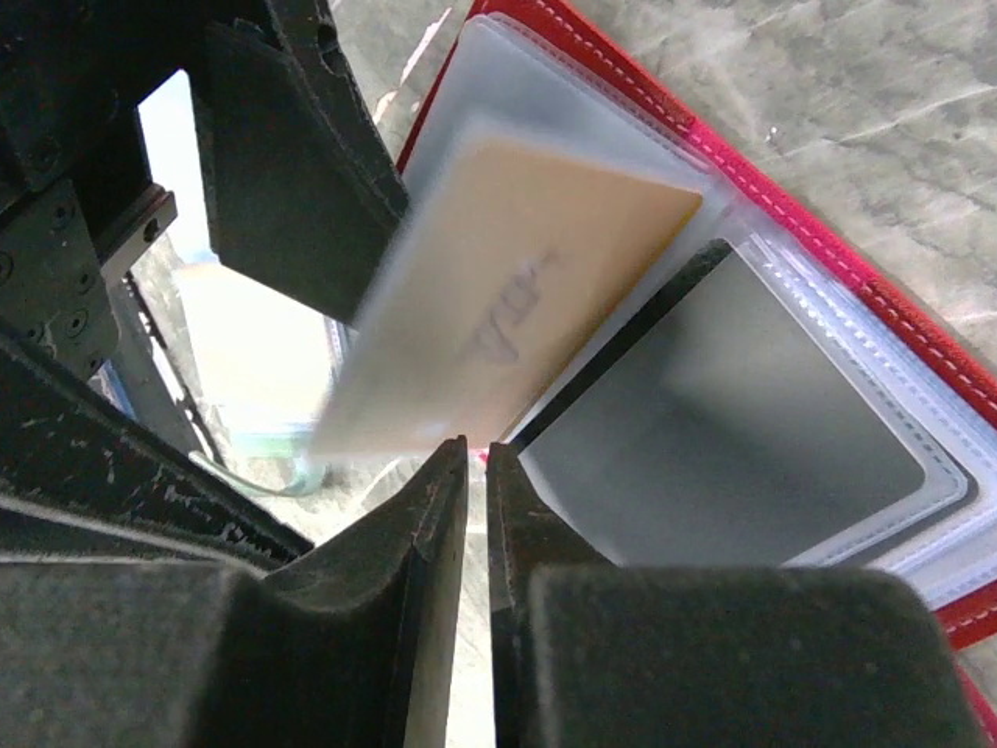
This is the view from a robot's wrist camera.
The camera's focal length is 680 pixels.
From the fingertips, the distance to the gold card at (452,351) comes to 1 inch.
